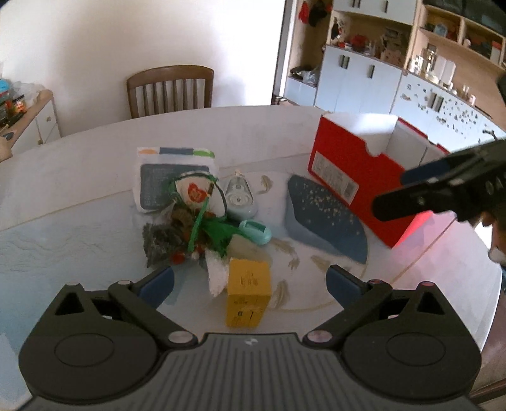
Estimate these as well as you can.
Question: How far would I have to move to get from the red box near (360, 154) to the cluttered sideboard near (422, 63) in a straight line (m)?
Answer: 2.217 meters

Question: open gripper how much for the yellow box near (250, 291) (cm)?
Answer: 3.0 centimeters

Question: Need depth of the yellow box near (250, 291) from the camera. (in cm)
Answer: 15.8 centimeters

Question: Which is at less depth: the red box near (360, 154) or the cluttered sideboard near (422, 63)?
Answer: The red box

